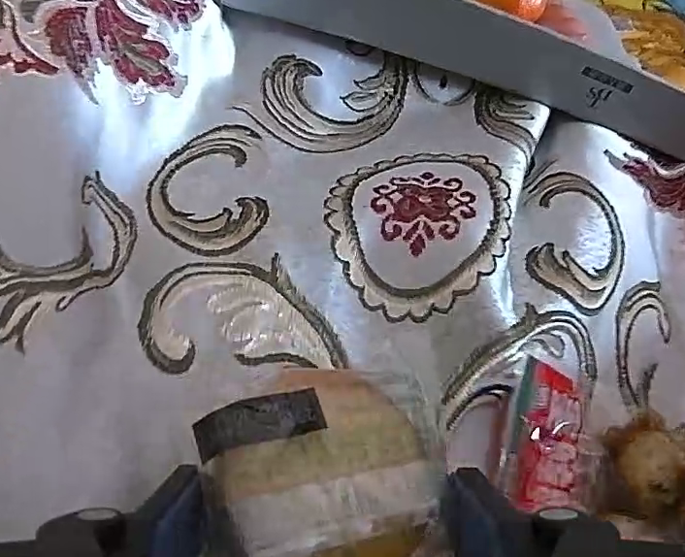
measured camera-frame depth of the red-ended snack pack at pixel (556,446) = 21 cm
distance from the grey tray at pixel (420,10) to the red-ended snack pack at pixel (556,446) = 18 cm
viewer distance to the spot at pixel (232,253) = 22 cm
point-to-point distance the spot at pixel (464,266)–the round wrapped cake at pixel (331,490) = 11 cm
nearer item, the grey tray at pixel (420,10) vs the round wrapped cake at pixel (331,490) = The round wrapped cake
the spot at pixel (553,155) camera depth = 29 cm
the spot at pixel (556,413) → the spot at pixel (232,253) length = 11 cm
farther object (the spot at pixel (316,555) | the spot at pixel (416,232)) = The spot at pixel (416,232)
